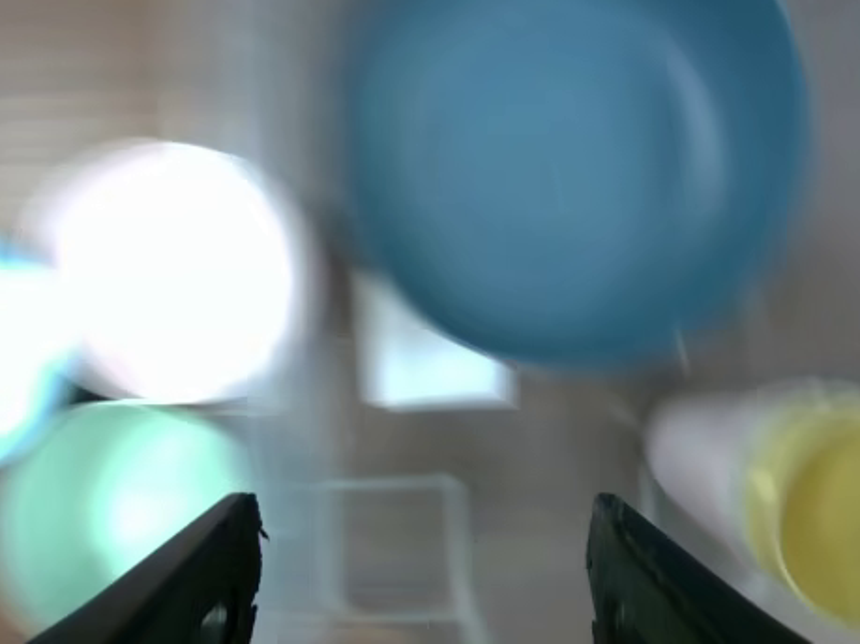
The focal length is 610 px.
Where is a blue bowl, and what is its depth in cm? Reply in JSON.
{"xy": [579, 117], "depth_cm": 30.8}
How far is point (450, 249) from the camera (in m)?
0.305
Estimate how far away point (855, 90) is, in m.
0.345
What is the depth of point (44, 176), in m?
0.329
